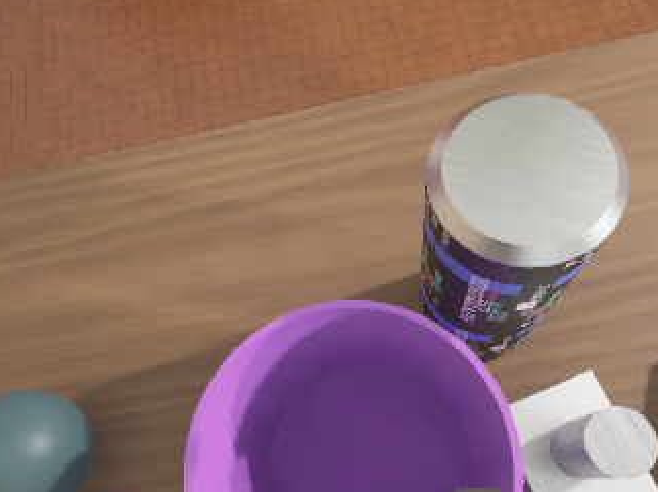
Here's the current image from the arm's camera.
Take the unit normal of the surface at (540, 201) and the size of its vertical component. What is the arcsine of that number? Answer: approx. 90 degrees
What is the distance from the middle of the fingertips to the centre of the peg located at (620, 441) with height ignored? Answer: approx. 9 cm
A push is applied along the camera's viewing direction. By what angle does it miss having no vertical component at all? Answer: approx. 67 degrees
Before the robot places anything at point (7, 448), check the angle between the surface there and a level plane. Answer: approx. 22 degrees
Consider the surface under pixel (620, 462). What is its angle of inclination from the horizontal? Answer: approx. 0 degrees
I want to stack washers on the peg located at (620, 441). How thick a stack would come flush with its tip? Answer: approx. 5 cm
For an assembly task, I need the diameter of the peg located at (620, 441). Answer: approx. 2 cm
